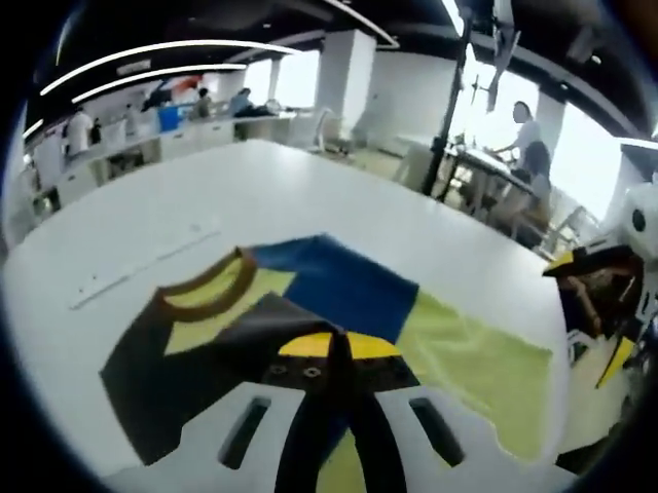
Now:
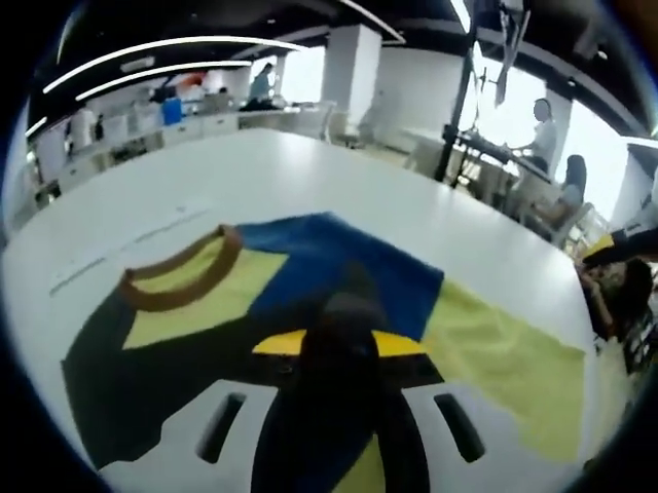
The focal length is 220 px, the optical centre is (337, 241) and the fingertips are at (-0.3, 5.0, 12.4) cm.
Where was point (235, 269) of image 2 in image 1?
[253, 286]
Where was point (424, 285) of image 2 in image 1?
[402, 296]
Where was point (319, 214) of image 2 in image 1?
[319, 236]
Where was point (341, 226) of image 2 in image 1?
[339, 248]
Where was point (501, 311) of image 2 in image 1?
[470, 317]
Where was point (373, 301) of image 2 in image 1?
[360, 312]
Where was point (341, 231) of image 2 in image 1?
[339, 253]
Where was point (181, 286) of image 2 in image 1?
[209, 300]
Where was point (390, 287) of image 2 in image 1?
[375, 298]
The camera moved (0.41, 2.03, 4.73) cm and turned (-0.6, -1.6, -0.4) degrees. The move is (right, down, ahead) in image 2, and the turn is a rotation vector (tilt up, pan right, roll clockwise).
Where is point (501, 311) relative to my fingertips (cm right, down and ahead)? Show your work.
Match in image 1: (470, 317)
Lens distortion: too large to triangulate
Depth by eye ≈ 16.4 cm
Right of the camera ≈ 16.3 cm
Down from the camera ≈ 7.0 cm
Offset = (right, down, depth) − fingertips = (16.3, 7.0, 16.4) − (-0.3, 5.0, 12.4) = (16.6, 2.0, 4.0) cm
Between the fingers? no
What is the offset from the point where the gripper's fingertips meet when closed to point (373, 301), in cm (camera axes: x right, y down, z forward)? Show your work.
Match in image 1: (360, 312)
Lens distortion: small
Corrected for the turn = (360, 312) rotated by (0.6, 1.6, 0.4) degrees = (366, 310)
Disparity in y = 310 − 301 = 9 px, too small to triangulate
Depth by eye ≈ 15.6 cm
Right of the camera ≈ 2.7 cm
Down from the camera ≈ 4.4 cm
Offset = (right, down, depth) − fingertips = (2.7, 4.4, 15.6) − (-0.3, 5.0, 12.4) = (3.0, -0.6, 3.2) cm
Between the fingers? no
